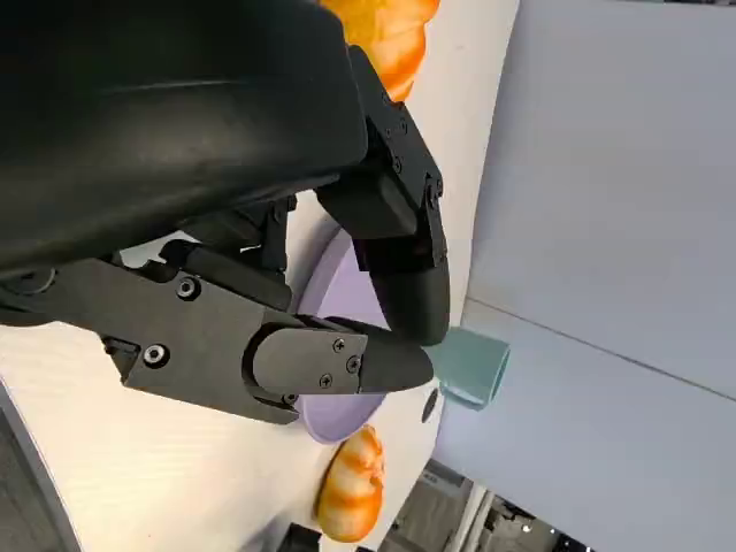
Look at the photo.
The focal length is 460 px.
the spot at (543, 63) z distance from camera:
497 mm
deeper object, the spot at (637, 145) vs the spot at (434, 39):
The spot at (637, 145)
lens-to-spot at (498, 427) distance:
699 mm
the spot at (677, 117) depth (from camera):
446 mm
